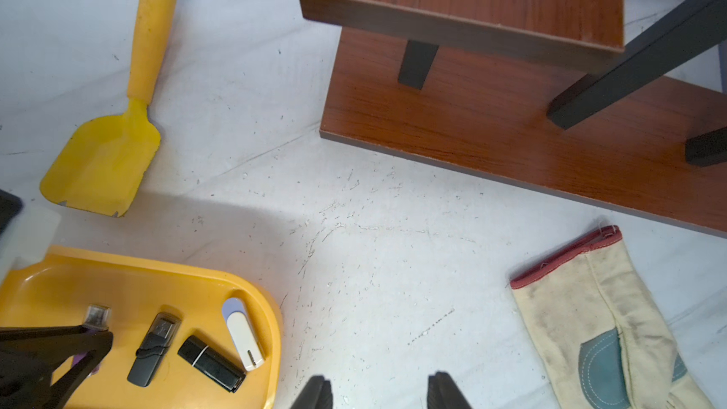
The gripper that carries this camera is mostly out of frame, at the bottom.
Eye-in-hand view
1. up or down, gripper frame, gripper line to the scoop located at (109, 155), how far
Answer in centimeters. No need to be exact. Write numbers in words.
three centimetres up
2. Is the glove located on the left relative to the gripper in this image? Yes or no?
no
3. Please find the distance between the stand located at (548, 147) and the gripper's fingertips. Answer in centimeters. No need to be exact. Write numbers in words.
twenty-nine centimetres
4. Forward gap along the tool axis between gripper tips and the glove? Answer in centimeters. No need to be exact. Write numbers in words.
fourteen centimetres
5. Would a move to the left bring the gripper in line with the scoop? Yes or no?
yes
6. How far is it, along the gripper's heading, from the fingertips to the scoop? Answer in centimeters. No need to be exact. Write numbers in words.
nineteen centimetres
